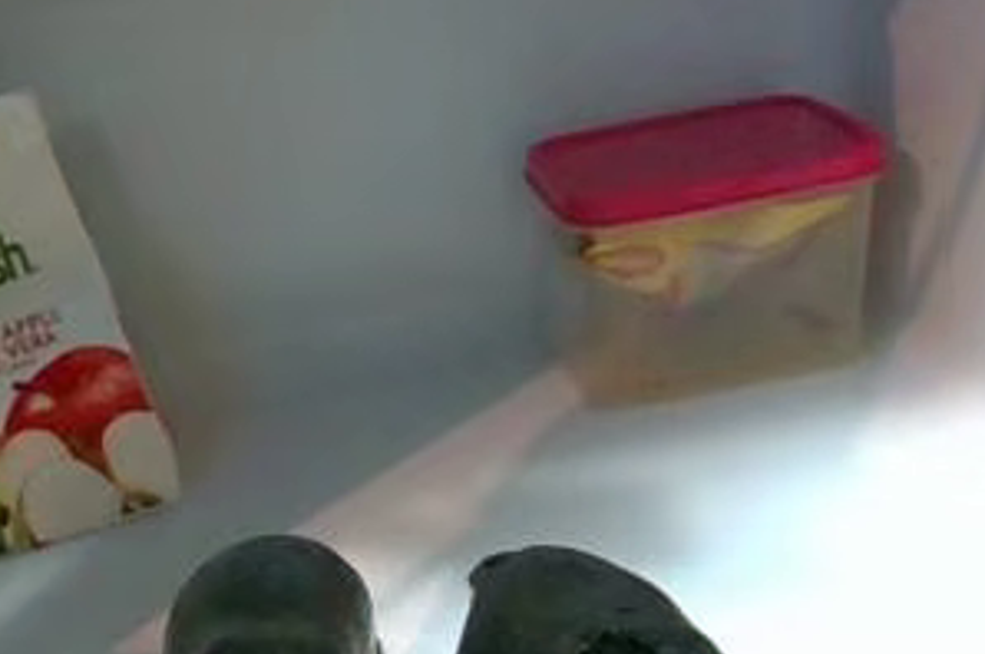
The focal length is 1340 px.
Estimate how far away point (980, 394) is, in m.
0.361
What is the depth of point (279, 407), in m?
0.436
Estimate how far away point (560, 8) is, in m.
0.417
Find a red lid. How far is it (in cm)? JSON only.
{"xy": [675, 163], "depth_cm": 40.7}
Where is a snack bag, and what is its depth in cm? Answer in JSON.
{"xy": [28, 427], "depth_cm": 38.7}
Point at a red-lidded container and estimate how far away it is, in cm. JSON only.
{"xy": [712, 226], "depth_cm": 39.0}
